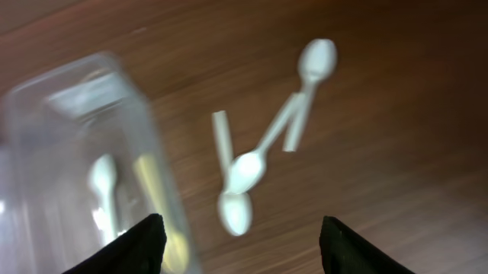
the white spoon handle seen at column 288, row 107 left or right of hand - Right
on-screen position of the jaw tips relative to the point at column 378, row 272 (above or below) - Above
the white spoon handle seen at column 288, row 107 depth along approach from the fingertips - 26.4 centimeters
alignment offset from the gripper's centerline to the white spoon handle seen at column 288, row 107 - Right: 6.4 centimeters, then down: 3.7 centimeters
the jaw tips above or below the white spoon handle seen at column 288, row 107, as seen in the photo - Below
